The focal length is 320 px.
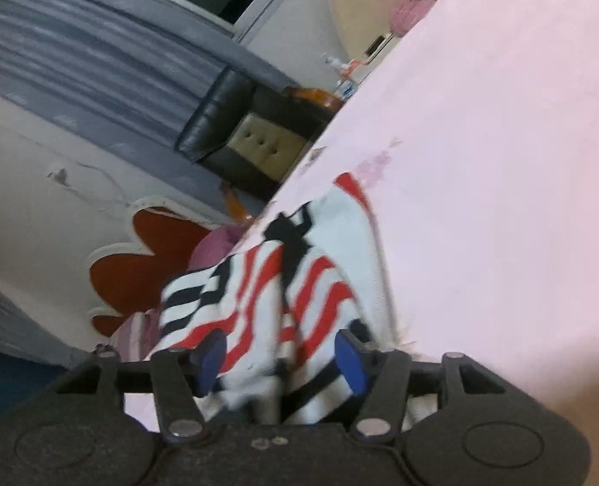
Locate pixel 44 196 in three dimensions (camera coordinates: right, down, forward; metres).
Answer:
(-1.563, -0.321, 1.500)

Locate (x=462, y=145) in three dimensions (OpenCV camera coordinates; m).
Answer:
(0.102, -0.062, 0.174)

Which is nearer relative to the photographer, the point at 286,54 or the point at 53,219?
the point at 286,54

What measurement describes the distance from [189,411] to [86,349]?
264.5 centimetres

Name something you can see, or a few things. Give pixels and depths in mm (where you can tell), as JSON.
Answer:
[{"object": "black chair", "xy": [246, 130], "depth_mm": 1249}, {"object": "sheet", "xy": [503, 185], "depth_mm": 140}, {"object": "garment", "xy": [319, 279]}]

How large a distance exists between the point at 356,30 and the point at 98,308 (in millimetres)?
2446

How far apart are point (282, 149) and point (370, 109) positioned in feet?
3.384

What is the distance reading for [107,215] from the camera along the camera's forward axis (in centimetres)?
166.1

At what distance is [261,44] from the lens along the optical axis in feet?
4.246

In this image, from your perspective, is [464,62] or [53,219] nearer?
[464,62]

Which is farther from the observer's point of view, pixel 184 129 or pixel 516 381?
pixel 184 129

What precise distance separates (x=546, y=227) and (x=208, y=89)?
1431 millimetres

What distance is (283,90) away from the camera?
1.252 m

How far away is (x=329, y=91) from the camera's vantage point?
145.5cm

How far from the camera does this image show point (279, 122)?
1252 millimetres

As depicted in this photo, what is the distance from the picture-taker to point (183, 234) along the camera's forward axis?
174.8 centimetres

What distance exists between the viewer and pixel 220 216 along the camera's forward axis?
1744 millimetres

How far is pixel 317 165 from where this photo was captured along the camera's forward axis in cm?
32.8
